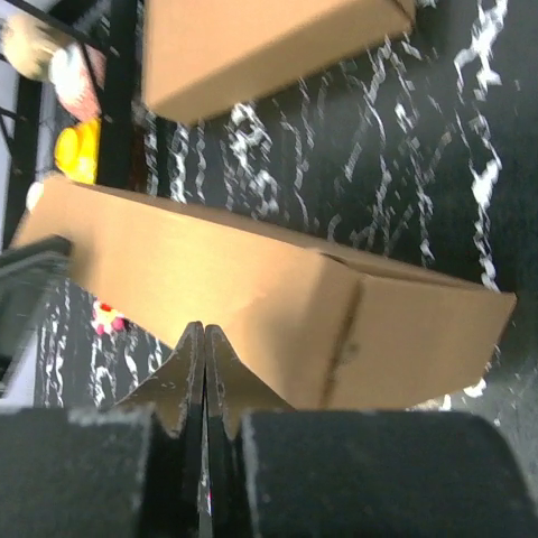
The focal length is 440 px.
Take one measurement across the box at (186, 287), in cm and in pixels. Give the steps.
Physical size ≈ 33.4 cm
Edge pixels: (17, 237), (481, 374)
Size in pixels = √((481 − 17)² + (374 − 237)²) = 484 px
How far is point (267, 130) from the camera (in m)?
0.416
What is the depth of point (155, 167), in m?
0.553
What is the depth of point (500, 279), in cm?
26.7
